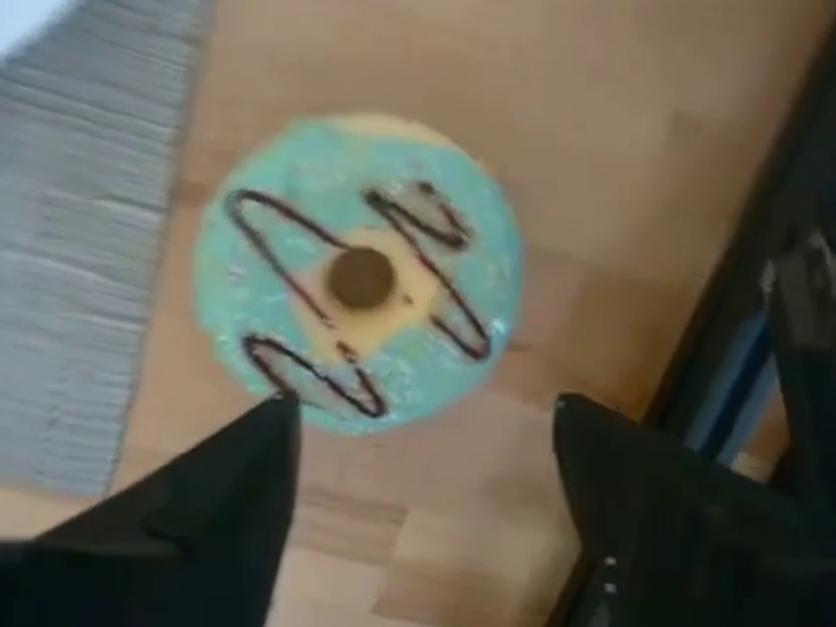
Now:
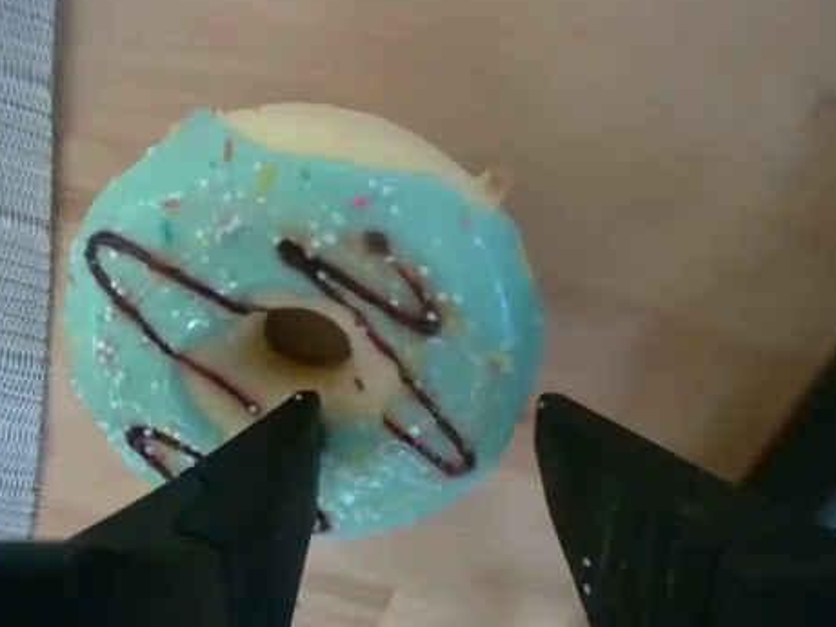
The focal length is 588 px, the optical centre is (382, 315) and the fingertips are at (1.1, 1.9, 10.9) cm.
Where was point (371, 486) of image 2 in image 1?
[418, 372]
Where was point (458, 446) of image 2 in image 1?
[480, 332]
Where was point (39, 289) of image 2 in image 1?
[148, 261]
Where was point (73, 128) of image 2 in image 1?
[192, 140]
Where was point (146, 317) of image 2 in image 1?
[269, 246]
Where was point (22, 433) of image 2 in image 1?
[116, 383]
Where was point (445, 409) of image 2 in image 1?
[470, 305]
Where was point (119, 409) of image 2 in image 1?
[239, 321]
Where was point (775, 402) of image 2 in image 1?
[669, 327]
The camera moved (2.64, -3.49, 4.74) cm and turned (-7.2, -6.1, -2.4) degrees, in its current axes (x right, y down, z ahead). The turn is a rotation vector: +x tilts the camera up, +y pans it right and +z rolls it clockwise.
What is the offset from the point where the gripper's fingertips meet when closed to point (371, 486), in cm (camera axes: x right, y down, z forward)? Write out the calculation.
Same point in image 1: (418, 372)
Lens distortion: small
Corrected for the turn = (418, 372) rotated by (7.2, 6.1, 2.4) degrees = (480, 301)
Shift in y = 301 − 486 = -185 px
Pixels from centre = 301 − 315 = -14 px
Depth = (focal length × move down − pixels from centre × move ahead) ÷ shift = (588 × (-3.49) − (-14) × 4.74) ÷ (-185) = (-2052.12 − (-66.36)) ÷ (-185) = -1985.76 ÷ (-185) = 10.7 cm
Right of the camera = (x − centre x) × depth ÷ focal length = (371 − 382) × 10.7 ÷ 588 = -0.2 cm
Down from the camera = (y − centre y) × depth ÷ focal length = (486 − 315) × 10.7 ÷ 588 = 3.1 cm
Offset = (right, down, depth) − fingertips = (-0.2, 3.1, 10.7) − (1.1, 1.9, 10.9) = (-1.3, 1.2, -0.2) cm
Between the fingers? maybe
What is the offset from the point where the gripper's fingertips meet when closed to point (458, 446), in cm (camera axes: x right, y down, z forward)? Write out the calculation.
Same point in image 1: (480, 332)
Lens distortion: small
Corrected for the turn = (480, 332) rotated by (7.2, 6.1, 2.4) degrees = (547, 263)
Shift in y = 263 − 446 = -183 px
Pixels from centre = 263 − 315 = -52 px
Depth = (focal length × move down − pixels from centre × move ahead) ÷ shift = (588 × (-3.49) − (-52) × 4.74) ÷ (-183) = (-2052.12 − (-246.48)) ÷ (-183) = -1805.64 ÷ (-183) = 9.9 cm
Right of the camera = (x − centre x) × depth ÷ focal length = (458 − 382) × 9.9 ÷ 588 = 1.3 cm
Down from the camera = (y − centre y) × depth ÷ focal length = (446 − 315) × 9.9 ÷ 588 = 2.2 cm
Offset = (right, down, depth) − fingertips = (1.3, 2.2, 9.9) − (1.1, 1.9, 10.9) = (0.2, 0.3, -1.0) cm
Between the fingers? yes
